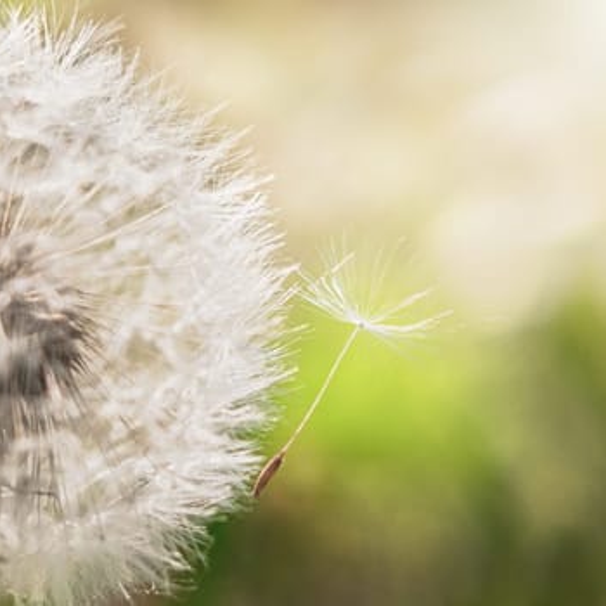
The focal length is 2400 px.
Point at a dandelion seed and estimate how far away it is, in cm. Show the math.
Location: (362, 317)
Edge pixels: (255, 497), (388, 260)
Apparent size = sqrt((388 - 255)^2 + (497 - 260)^2) = 272 px
True size ≈ 1.6 cm
Depth = focal length * true size / apparent size = 2400 * 1.6 / 272 = 14.1 cm
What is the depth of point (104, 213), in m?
0.131
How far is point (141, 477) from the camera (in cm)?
13.1
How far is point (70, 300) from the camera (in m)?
0.130
